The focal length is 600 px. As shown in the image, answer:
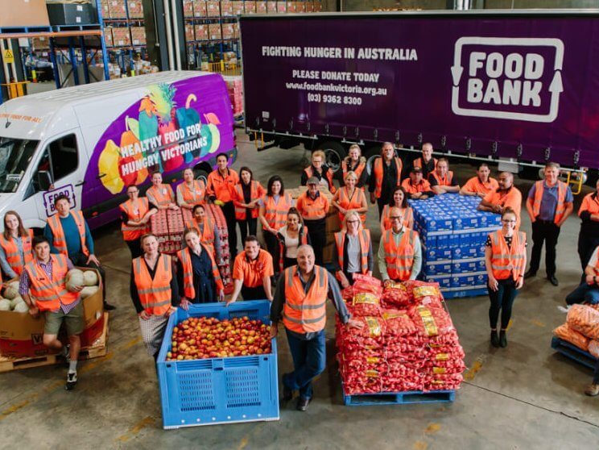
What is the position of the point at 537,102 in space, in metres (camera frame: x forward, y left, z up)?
(10.30, -4.13, 2.13)

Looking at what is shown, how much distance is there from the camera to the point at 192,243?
642 cm

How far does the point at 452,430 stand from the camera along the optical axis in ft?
18.7

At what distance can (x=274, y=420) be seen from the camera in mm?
5899

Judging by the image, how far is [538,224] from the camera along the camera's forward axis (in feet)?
27.4

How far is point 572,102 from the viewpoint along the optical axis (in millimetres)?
10019

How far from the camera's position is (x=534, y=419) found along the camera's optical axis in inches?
228

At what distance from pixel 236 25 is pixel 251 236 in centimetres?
2446

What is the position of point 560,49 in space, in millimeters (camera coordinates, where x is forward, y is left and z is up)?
(9886, -4354, 2918)

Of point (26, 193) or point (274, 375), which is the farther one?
point (26, 193)

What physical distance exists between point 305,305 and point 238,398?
1154 mm

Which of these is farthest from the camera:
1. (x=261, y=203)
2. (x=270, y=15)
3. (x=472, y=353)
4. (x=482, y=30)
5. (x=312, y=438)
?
(x=270, y=15)

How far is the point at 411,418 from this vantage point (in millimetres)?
5871

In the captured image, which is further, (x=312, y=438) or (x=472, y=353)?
(x=472, y=353)

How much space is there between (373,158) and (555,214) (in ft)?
15.8

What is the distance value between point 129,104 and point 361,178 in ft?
14.1

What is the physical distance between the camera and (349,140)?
1300cm

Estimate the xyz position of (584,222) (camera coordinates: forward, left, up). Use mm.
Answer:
(7916, -3802, 38)

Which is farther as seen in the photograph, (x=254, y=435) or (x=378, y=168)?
(x=378, y=168)

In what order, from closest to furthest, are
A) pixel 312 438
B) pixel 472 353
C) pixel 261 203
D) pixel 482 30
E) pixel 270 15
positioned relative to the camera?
1. pixel 312 438
2. pixel 472 353
3. pixel 261 203
4. pixel 482 30
5. pixel 270 15

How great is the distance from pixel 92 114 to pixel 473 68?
6660 mm

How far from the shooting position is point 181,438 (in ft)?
18.8

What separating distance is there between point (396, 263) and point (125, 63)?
21.1 metres
